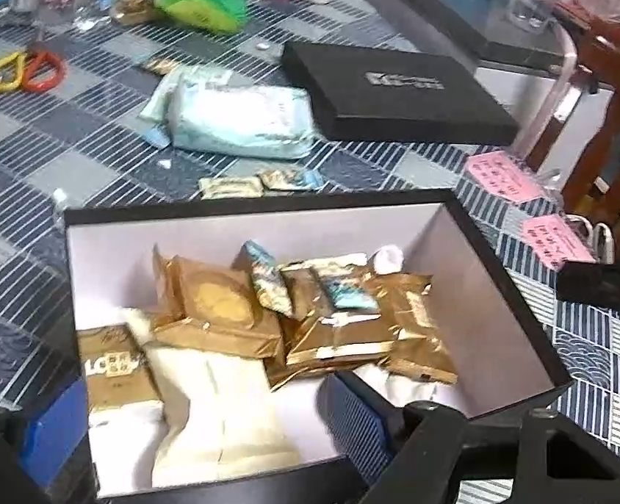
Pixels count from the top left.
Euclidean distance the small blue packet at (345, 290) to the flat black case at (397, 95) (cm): 42.9
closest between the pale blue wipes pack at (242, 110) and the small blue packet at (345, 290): small blue packet
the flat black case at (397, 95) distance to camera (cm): 73.5
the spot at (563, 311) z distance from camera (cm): 58.5
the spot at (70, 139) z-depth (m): 0.562
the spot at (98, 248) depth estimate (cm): 36.6
